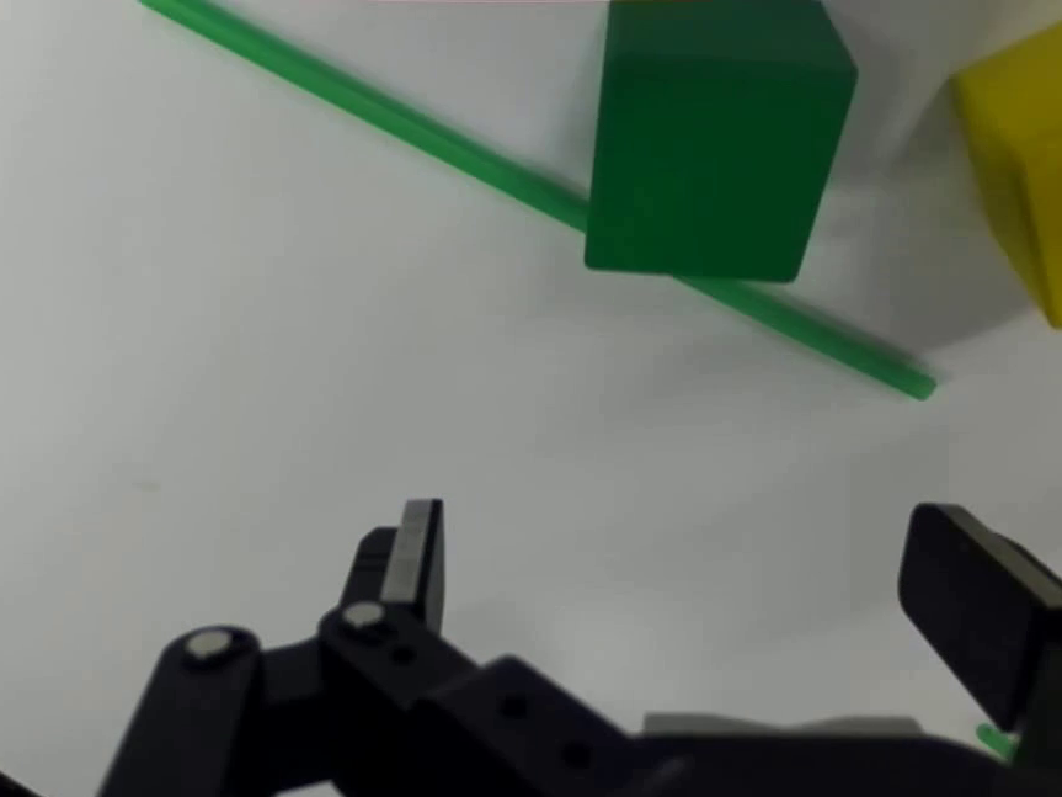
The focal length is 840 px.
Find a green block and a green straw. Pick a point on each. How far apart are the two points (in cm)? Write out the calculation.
Green block: pixel (726, 69), depth ≈ 16.2 cm
Green straw: pixel (863, 355), depth ≈ 25.9 cm
Gap in the image plane ≈ 8.1 cm
Depth gap = 25.9 - 16.2 = 9.7 cm
Straight-line distance = √(gap in the image plane² + depth gap²) = √(8.1² + 9.7²) = 12.6 cm
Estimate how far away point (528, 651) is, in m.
0.391
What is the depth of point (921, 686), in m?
0.372
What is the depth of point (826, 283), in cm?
24.5
